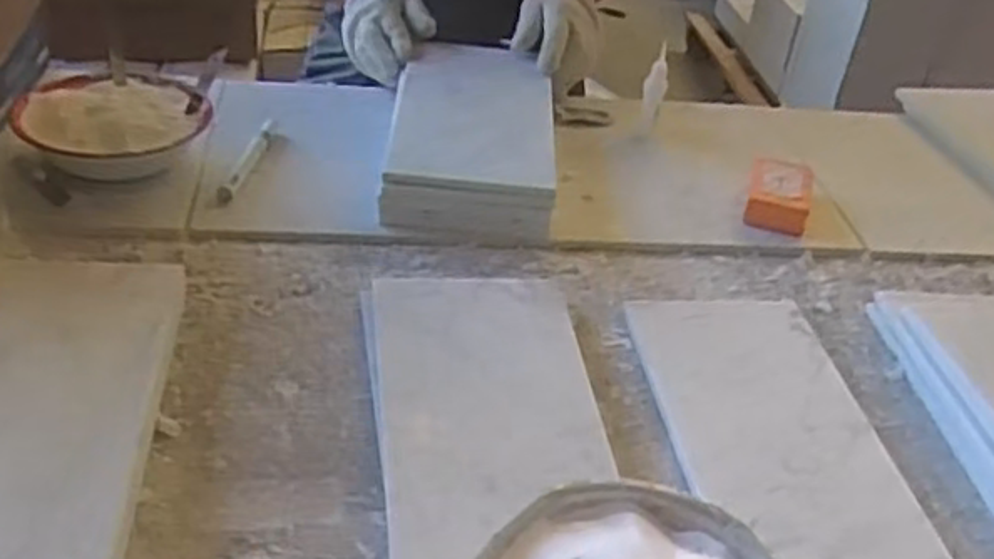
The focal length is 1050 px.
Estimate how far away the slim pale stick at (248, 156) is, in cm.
96.2
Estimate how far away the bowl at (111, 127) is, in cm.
94.2
